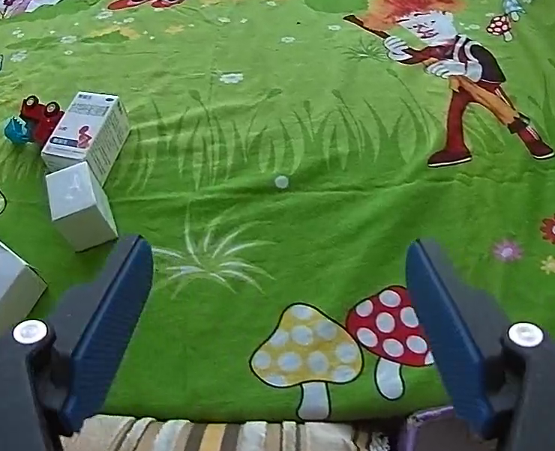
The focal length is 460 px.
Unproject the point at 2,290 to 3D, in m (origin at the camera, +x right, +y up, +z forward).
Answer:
(-0.176, -0.051, 0.261)

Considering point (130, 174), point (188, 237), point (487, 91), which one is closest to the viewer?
point (188, 237)

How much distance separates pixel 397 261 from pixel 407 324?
45 mm

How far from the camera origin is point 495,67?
1.305ft

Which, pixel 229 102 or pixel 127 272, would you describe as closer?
pixel 127 272

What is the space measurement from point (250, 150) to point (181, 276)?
0.12 meters

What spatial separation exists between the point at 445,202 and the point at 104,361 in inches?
11.27

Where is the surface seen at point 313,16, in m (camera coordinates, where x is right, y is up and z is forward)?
(0.039, 0.219, 0.449)

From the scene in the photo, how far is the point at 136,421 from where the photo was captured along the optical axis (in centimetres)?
24.6

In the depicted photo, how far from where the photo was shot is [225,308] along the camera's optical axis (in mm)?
294

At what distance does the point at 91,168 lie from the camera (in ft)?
1.05

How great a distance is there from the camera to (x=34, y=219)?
32.9 centimetres

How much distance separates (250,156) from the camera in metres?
0.35

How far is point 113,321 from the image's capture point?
95 millimetres

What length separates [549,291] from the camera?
0.28 m

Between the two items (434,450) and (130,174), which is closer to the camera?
(434,450)

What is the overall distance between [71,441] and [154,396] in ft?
0.21

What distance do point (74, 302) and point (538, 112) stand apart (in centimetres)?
40.8

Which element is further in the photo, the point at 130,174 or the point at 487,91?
the point at 487,91

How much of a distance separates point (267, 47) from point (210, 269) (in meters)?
0.23

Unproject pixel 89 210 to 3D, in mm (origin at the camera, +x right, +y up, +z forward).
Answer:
(-122, 5, 284)

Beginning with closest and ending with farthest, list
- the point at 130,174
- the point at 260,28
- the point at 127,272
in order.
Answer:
the point at 127,272 < the point at 130,174 < the point at 260,28

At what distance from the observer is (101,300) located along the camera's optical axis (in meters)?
0.09
